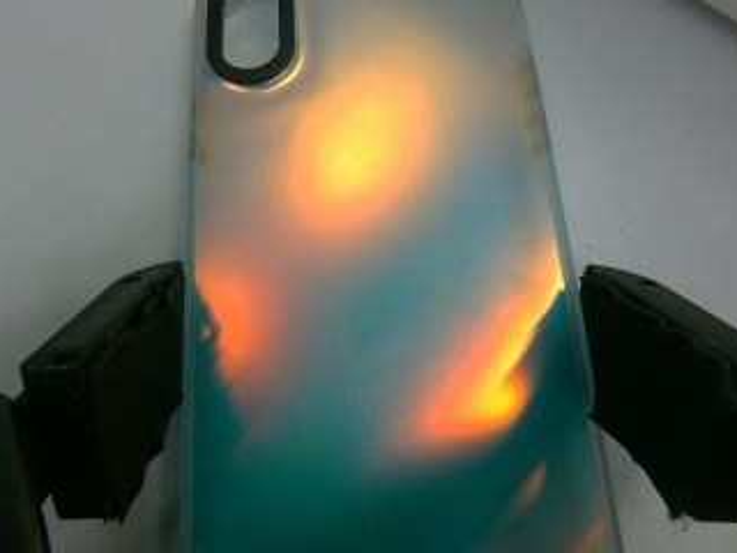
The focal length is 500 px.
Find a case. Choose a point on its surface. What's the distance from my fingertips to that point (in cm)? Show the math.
Where the fingertips would meet: at (376, 310), depth: about 11.4 cm
Case: at (390, 432), depth: about 7.7 cm
Ahead = object depth - fingertip depth = 7.7 - 11.4 = -3.7 cm
Right of the fingertips: about -0.1 cm
Down from the fingertips: about 1.6 cm
Total distance = sqrt(ahead^2 + right^2 + down^2) = sqrt((-3.7)^2 + (-0.1)^2 + 1.6^2) = 4.0 cm
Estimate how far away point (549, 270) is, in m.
0.09
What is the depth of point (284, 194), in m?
0.09
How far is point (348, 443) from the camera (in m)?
0.08
